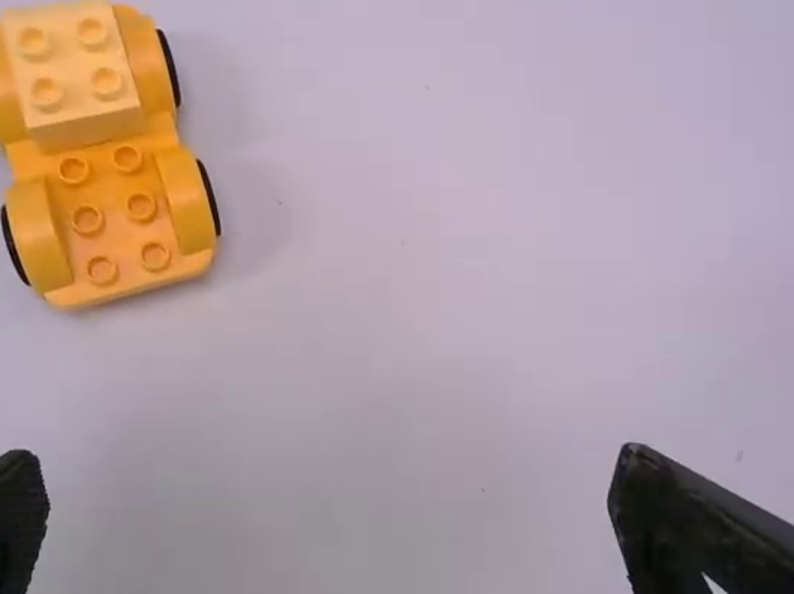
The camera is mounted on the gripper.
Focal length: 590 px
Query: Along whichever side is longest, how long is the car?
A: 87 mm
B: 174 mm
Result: A
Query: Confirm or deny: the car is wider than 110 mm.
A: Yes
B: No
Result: B
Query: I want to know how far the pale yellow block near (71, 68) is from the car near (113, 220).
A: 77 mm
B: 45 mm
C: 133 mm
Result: B
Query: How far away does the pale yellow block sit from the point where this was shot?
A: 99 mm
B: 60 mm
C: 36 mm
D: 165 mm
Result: D
